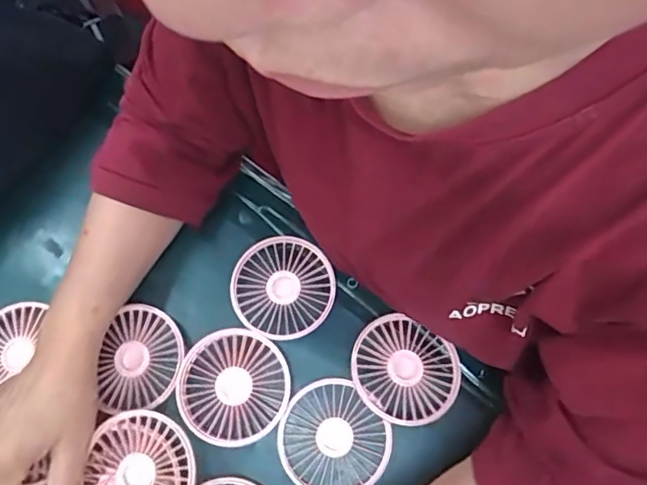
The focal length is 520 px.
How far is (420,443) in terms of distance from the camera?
435 millimetres

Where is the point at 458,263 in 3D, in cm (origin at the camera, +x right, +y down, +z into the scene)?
(7.0, 1.1, 26.9)

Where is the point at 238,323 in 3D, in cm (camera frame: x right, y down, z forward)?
(-7.1, 6.8, 43.8)

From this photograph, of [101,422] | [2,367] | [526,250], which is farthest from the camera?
[2,367]

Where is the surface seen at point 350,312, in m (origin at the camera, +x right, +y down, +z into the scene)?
(0.023, 0.060, 0.451)

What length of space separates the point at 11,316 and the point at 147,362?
123 mm

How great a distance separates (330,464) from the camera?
415mm

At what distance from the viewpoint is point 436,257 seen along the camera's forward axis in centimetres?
28.0

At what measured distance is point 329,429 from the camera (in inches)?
16.41

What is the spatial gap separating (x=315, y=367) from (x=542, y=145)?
0.291m

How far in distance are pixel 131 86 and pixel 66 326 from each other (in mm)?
195

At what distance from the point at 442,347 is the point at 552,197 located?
0.836 ft

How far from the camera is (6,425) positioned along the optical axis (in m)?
0.354

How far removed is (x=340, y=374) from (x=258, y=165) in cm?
20.6

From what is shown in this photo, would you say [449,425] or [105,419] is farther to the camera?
[449,425]

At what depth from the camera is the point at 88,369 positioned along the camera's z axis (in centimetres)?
38.0

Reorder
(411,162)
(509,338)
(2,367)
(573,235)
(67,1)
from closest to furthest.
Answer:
(573,235)
(411,162)
(509,338)
(2,367)
(67,1)

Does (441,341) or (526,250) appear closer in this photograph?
(526,250)

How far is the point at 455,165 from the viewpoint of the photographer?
23.8 centimetres

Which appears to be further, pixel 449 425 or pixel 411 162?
pixel 449 425

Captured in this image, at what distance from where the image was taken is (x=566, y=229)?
20.9cm

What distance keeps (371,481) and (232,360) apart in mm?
146

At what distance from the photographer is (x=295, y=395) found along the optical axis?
0.423 metres
